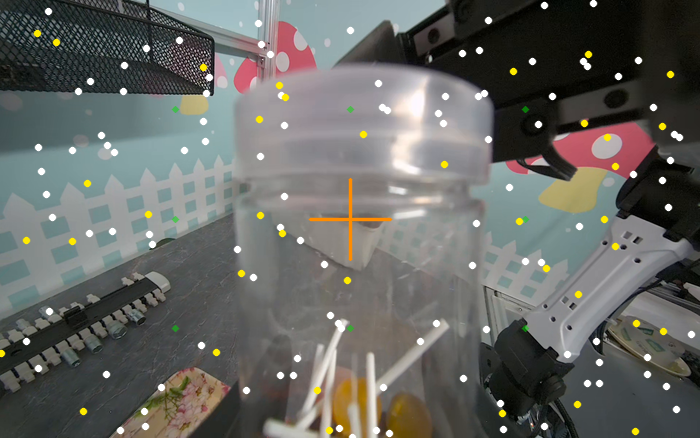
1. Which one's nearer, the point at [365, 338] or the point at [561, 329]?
The point at [365, 338].
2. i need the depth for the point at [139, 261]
20.0 in.
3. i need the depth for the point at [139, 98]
18.8 in.
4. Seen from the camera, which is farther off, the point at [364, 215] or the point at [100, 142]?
The point at [100, 142].
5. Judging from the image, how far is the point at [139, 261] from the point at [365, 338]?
25.2 in.
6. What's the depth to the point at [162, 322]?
16.2 in.
